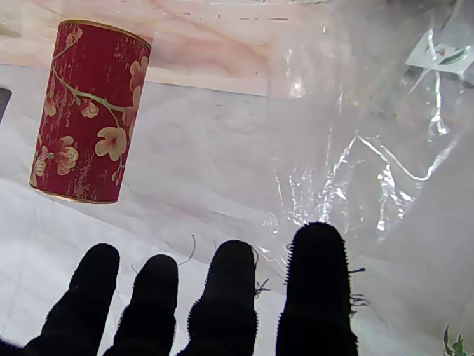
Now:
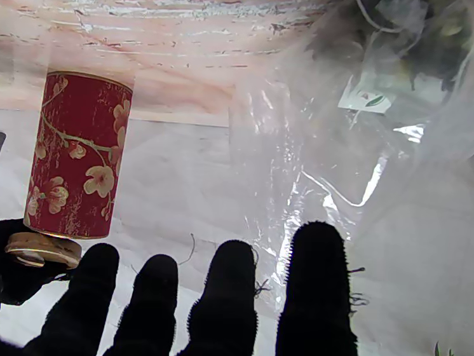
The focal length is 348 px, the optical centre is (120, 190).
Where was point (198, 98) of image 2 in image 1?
[223, 58]
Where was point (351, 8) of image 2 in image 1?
out of view
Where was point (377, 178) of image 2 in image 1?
[451, 148]
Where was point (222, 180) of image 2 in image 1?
[237, 150]
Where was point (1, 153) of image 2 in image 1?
[6, 111]
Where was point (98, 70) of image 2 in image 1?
[117, 19]
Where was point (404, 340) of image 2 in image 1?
[413, 323]
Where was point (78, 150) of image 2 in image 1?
[90, 109]
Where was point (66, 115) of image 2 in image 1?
[79, 69]
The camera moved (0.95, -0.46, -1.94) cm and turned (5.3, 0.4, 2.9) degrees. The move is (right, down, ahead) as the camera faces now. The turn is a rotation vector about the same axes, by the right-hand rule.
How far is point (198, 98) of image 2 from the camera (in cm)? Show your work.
Same point in image 1: (223, 58)
Lens distortion: small
With the camera's turn undone = (223, 58) rotated by (-5.3, -0.4, -2.9) degrees = (211, 89)
Shift in x = 211 − 198 = 13 px
Pixels from centre = 211 − 120 = 91 px
Depth = (focal length × move right − pixels from centre × move ahead) / shift = (348 × 0.95 − 91 × (-1.94)) / 13 = (330.6 − (-176.54)) / 13 = 507.14 / 13 = 39.0 cm
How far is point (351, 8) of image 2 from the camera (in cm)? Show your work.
Same point in image 1: out of view, so can't triangulate
Estimated depth ≈ 14.6 cm
